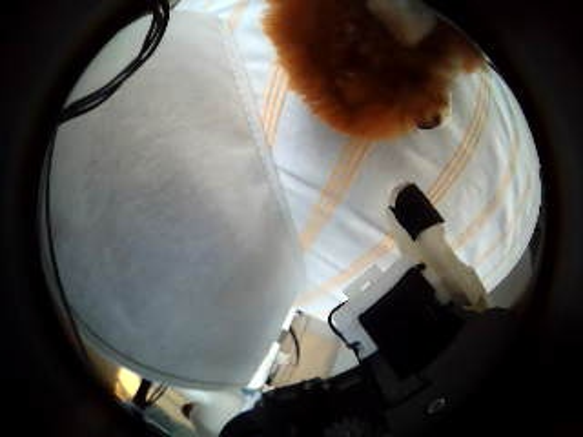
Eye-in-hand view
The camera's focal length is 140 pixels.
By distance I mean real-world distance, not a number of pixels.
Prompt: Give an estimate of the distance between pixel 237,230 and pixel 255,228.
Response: 0.6 inches.

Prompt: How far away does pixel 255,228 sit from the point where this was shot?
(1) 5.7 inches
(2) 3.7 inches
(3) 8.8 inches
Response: 2

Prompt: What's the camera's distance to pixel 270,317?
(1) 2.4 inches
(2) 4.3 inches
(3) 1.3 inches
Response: 2

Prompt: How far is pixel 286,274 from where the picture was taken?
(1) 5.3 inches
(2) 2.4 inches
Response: 1

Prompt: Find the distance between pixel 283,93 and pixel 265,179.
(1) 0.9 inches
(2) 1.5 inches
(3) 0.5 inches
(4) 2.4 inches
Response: 4

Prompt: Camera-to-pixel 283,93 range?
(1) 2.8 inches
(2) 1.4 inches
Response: 1

